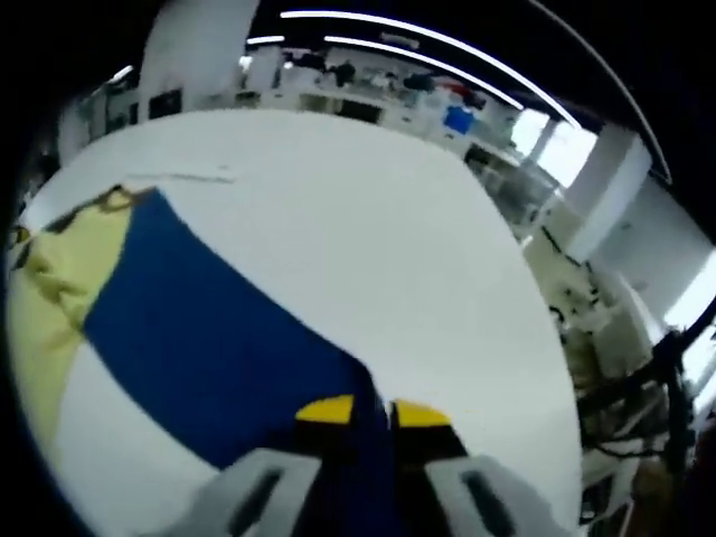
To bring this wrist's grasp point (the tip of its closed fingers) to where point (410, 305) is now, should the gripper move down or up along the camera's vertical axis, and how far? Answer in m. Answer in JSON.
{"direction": "up", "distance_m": 0.042}

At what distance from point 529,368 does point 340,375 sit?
17.9 centimetres

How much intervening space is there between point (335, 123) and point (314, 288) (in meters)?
0.644

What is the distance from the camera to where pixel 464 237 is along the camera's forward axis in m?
0.293

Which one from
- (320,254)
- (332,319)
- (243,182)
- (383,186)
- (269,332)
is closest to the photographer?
(269,332)

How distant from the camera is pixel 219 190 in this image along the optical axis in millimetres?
232

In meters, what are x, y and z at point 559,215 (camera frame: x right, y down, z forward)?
(3.031, -1.177, 2.647)

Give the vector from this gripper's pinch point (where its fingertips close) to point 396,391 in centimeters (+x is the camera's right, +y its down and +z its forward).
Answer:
(0.7, 1.0, 1.4)

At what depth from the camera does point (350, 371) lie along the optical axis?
14.1 centimetres

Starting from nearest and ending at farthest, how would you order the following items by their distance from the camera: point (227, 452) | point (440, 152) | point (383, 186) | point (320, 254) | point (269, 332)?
point (227, 452)
point (269, 332)
point (320, 254)
point (383, 186)
point (440, 152)

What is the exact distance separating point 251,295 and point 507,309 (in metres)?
0.246

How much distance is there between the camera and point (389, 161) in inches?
16.47

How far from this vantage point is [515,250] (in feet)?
1.062

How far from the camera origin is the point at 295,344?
0.144 meters

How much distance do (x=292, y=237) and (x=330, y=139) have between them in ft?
1.224

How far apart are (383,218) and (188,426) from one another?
269 millimetres

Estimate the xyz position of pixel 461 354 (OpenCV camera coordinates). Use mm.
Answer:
(74, 51, 171)

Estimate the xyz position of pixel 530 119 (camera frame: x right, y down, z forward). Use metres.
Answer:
(3.955, -4.150, 3.492)

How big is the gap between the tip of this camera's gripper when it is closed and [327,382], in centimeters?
3.6

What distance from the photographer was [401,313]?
0.600 feet

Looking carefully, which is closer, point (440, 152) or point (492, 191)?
point (440, 152)

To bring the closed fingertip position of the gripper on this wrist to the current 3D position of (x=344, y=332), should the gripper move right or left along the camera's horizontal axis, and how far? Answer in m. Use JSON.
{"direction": "left", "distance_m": 0.028}

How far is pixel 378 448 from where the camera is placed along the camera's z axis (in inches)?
4.31

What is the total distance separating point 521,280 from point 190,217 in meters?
0.414

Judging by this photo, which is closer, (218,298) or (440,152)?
(218,298)

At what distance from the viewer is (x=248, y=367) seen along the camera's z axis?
0.124 m

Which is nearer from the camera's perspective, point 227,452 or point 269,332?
point 227,452
